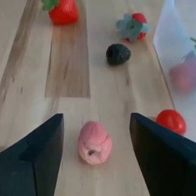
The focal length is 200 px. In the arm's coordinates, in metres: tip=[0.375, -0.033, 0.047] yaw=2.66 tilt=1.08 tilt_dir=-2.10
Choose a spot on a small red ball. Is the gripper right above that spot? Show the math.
Small red ball: at (170, 122)
Spot straight below the gripper: (91, 147)
Gap right in the picture ≈ 0.066 m
Gap up in the picture ≈ 0.025 m
Picture right, in the arm's axes = (cos(yaw), sin(yaw)) = (cos(2.66), sin(2.66)) = (-0.886, 0.463)
Picture up, in the arm's axes = (-sin(yaw), cos(yaw)) = (-0.463, -0.886)
Move = gap right · picture right + gap up · picture up = 0.066 · (-0.886, 0.463) + 0.025 · (-0.463, -0.886) = (-0.070, 0.008) m
Target = tip + move = (0.375, -0.033) + (-0.070, 0.008) = (0.305, -0.025) m
Distance to move = √((-0.070)² + 0.008²) = 0.070 m
Lined up (within 0.02 m)? 0.070 ≥ 0.02, so no
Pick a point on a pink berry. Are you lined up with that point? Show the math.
Pink berry: at (94, 141)
Spot straight below the gripper: (91, 147)
Gap right in the picture ≈ 0.001 m
Gap up in the picture ≈ 0.004 m
Picture right, in the arm's axes = (cos(yaw), sin(yaw)) = (cos(2.66), sin(2.66)) = (-0.886, 0.463)
Picture up, in the arm's axes = (-sin(yaw), cos(yaw)) = (-0.463, -0.886)
Move = gap right · picture right + gap up · picture up = 0.001 · (-0.886, 0.463) + 0.004 · (-0.463, -0.886) = (-0.003, -0.003) m
Target = tip + move = (0.375, -0.033) + (-0.003, -0.003) = (0.372, -0.036) m
Distance to move = √((-0.003)² + (-0.003)²) = 0.004 m
Lined up (within 0.02 m)? 0.004 < 0.02, so yes
